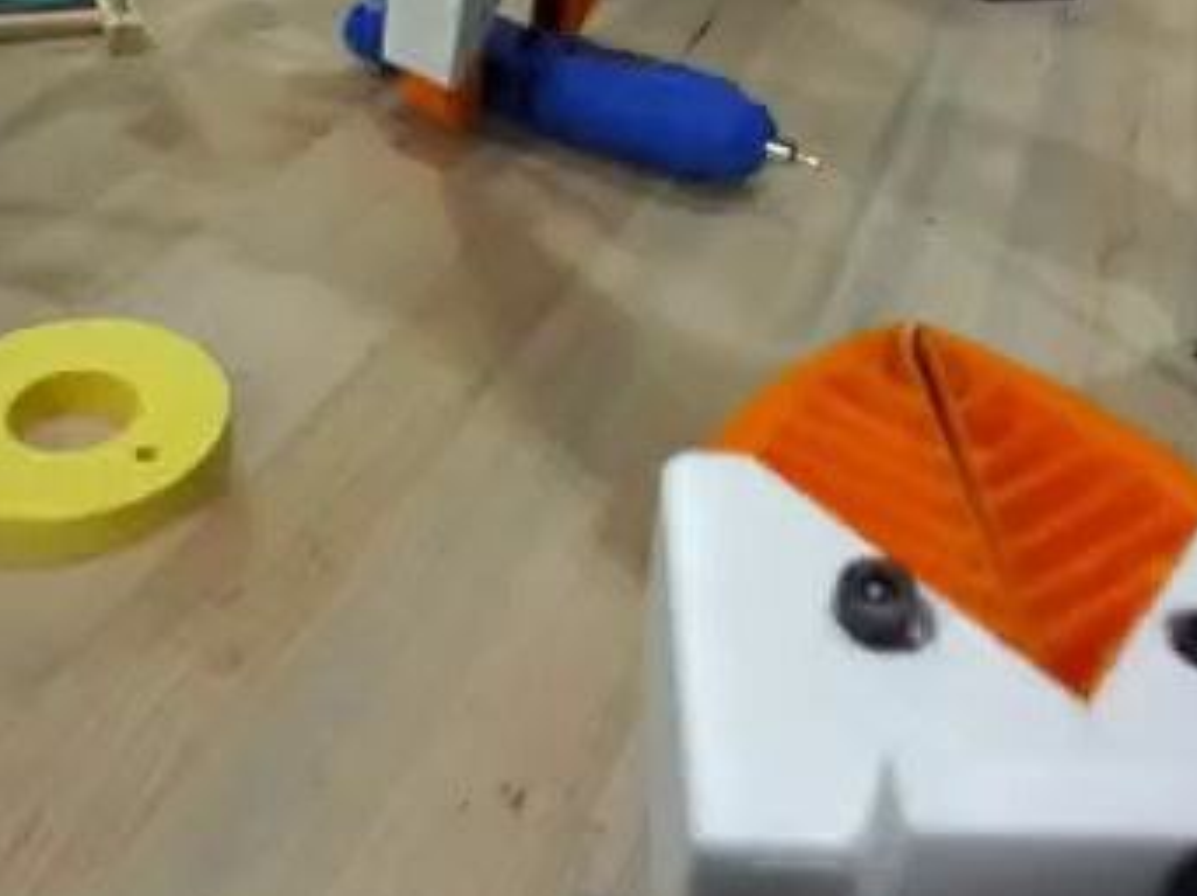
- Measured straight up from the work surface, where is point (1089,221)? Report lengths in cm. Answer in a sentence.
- Its height is 0 cm.
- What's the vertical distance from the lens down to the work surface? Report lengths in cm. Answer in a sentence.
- The camera is at 28 cm.
